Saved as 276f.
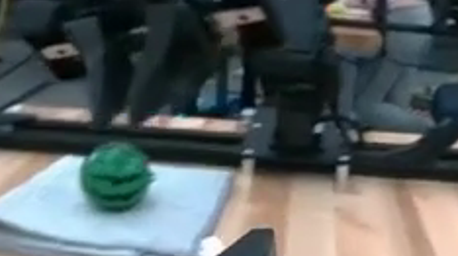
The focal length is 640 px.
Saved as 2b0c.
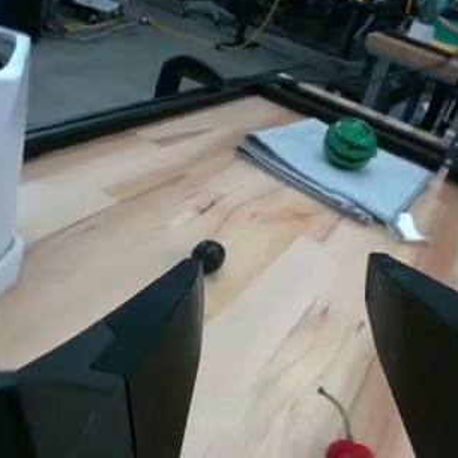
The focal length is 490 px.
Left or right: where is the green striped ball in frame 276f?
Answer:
Left
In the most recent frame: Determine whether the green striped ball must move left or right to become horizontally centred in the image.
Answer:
Left
